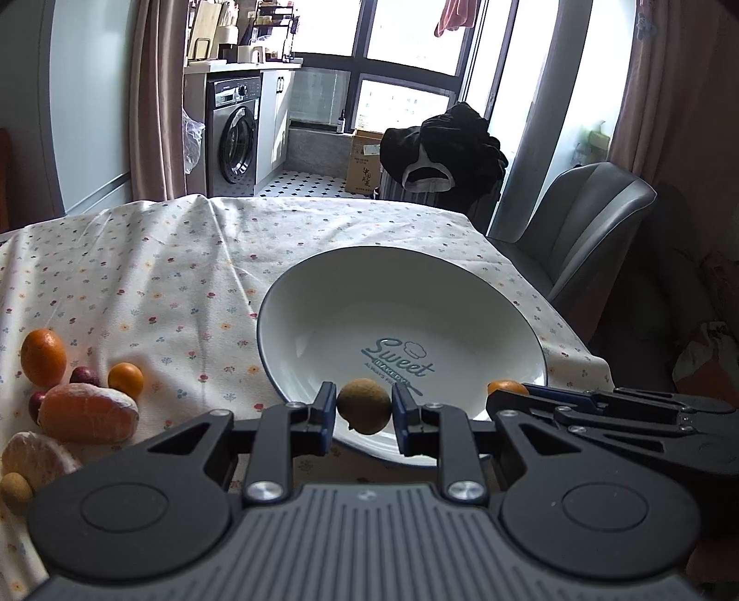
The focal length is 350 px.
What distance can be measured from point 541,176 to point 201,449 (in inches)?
51.04

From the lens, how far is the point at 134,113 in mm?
770

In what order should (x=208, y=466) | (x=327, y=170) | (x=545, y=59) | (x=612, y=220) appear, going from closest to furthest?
(x=208, y=466) → (x=612, y=220) → (x=545, y=59) → (x=327, y=170)

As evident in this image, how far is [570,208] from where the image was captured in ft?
3.151

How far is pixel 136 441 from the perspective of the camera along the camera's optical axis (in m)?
0.165

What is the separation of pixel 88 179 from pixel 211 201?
2.263 feet

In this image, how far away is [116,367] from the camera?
0.178m

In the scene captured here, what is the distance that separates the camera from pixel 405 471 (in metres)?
0.187

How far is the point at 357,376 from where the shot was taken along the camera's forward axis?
0.234 m

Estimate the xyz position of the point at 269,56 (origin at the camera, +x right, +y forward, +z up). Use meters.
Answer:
(-0.698, 1.929, 1.825)

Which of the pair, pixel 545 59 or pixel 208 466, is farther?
pixel 545 59

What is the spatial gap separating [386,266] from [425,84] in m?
2.555

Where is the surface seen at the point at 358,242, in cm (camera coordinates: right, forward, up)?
(-0.8, 38.7, 7.5)

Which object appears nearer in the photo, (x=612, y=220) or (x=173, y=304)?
(x=173, y=304)

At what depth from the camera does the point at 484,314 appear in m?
0.282

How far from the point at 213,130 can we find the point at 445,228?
1.366m

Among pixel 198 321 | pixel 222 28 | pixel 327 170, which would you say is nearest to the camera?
pixel 198 321

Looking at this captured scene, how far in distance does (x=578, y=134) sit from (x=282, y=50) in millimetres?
2092

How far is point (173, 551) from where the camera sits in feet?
0.126

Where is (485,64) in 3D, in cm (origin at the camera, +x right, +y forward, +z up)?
(78.0, 172.0, 159.0)

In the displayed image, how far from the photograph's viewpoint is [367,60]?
2.111 meters

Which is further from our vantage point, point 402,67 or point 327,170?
point 327,170

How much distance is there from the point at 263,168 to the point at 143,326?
85.55 inches
